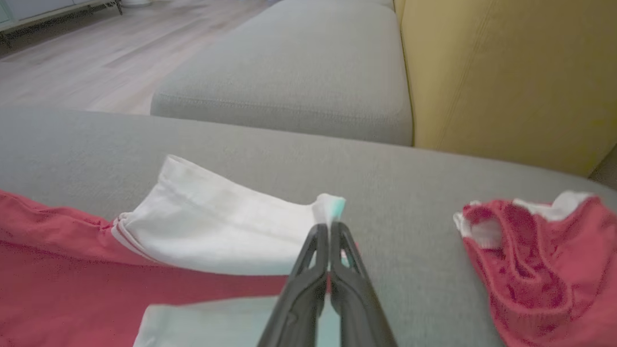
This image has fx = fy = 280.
1. What distance separates the spot at (x=601, y=227) from the spot at (x=35, y=315)?
a) 29.9 cm b) 44.2 cm
b
2. how far apart the spot at (x=595, y=160) and the spot at (x=108, y=333)
a) 68.4 cm b) 108.9 cm
a
3. Judging by depth only, is the spot at (x=442, y=246) nearer to the viewer than the spot at (x=108, y=333)?
a) No b) Yes
a
4. What's the spatial distance between the spot at (x=442, y=246) and the spot at (x=549, y=153)?
a) 36.0 cm b) 59.2 cm
a
